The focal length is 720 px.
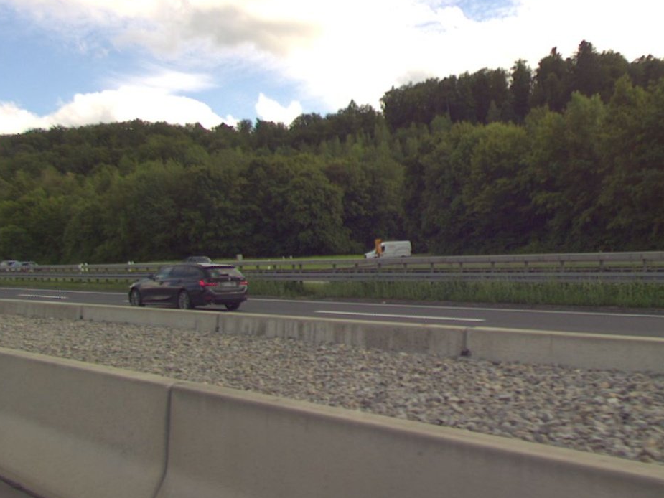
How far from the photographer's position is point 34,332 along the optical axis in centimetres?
960

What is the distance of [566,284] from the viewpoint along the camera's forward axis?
68.6 ft

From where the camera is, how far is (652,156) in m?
41.1

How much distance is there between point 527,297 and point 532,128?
42.0 metres

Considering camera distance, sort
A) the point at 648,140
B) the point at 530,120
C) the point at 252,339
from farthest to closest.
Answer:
the point at 530,120
the point at 648,140
the point at 252,339

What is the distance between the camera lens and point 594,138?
153 ft

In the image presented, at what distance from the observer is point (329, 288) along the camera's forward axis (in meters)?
28.7

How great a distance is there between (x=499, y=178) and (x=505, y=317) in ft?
137

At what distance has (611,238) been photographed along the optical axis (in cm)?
4928

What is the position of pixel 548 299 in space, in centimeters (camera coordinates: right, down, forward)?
(657, 148, 2103)

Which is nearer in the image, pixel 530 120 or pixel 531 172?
pixel 531 172

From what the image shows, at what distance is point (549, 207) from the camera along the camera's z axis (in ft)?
168

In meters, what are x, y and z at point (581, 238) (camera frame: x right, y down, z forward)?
(18.49, -0.75, 51.19)

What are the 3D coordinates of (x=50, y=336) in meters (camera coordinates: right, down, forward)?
(-3.38, 1.04, 9.20)

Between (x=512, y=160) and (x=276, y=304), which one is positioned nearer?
(x=276, y=304)

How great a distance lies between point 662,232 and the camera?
147 feet

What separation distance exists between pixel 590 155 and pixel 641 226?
357 inches

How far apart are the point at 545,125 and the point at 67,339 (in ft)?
162

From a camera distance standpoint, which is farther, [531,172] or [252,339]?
[531,172]

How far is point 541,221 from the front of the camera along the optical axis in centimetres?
6088

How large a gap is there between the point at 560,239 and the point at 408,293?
106ft

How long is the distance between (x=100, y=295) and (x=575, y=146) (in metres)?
32.8

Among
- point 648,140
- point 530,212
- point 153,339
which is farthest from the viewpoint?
point 530,212
